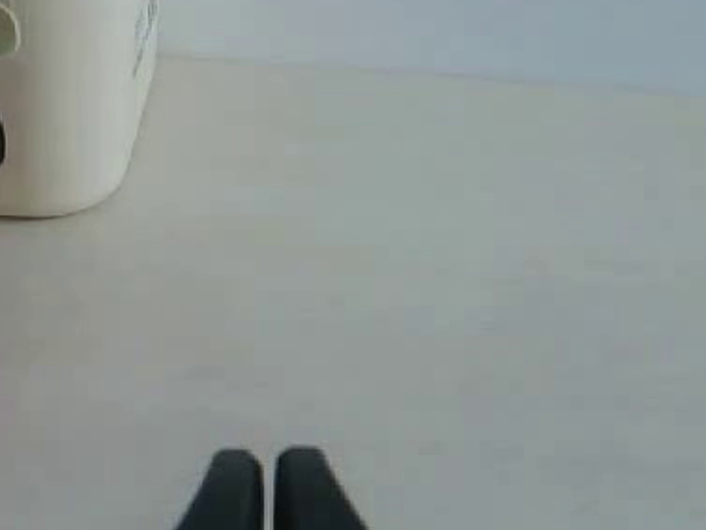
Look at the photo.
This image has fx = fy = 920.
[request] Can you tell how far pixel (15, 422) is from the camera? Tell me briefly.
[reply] Looking through the camera, pixel (15, 422) is about 35.4 centimeters away.
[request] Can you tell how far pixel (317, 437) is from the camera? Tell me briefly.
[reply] Looking through the camera, pixel (317, 437) is about 36.8 centimeters away.
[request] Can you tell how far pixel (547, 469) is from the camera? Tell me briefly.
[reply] Looking through the camera, pixel (547, 469) is about 37.1 centimeters away.
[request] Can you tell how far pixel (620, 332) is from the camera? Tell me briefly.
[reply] Looking through the camera, pixel (620, 332) is about 45.0 centimeters away.
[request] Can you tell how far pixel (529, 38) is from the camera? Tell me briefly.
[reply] Looking through the camera, pixel (529, 38) is about 65.7 centimeters away.
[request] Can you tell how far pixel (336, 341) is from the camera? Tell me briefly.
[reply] Looking through the camera, pixel (336, 341) is about 41.8 centimeters away.
